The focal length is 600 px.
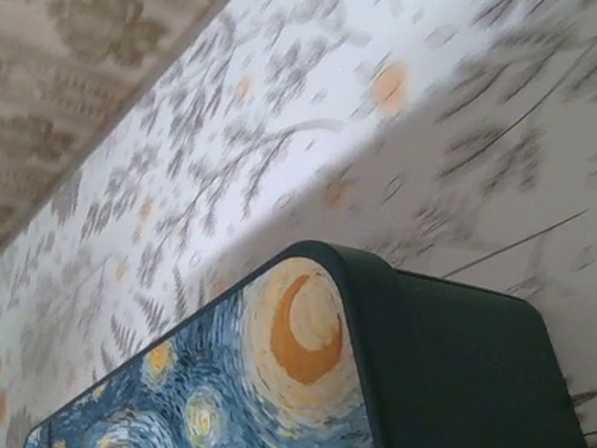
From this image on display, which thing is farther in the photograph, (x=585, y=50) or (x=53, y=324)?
(x=53, y=324)

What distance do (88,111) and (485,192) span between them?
0.345 metres

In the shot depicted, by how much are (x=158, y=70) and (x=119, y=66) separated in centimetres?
3.2

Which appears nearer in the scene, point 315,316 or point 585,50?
point 315,316

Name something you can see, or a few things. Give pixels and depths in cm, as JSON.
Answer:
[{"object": "box", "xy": [278, 444], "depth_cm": 10.8}]

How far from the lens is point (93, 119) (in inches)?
17.72

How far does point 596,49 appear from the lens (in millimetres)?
157

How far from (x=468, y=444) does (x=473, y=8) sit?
0.464 ft

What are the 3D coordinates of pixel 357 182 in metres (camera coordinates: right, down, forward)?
(0.021, -0.014, 0.214)

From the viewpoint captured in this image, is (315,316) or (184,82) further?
(184,82)

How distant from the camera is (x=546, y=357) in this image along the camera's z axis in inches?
5.58

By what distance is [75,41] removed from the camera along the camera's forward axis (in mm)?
378

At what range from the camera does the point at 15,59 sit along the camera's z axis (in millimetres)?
386

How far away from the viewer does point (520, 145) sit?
6.61 inches

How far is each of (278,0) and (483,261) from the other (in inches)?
6.54

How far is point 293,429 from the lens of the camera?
105 millimetres

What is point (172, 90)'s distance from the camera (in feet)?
1.115

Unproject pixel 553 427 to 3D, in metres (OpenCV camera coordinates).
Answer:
(0.057, 0.046, 0.128)
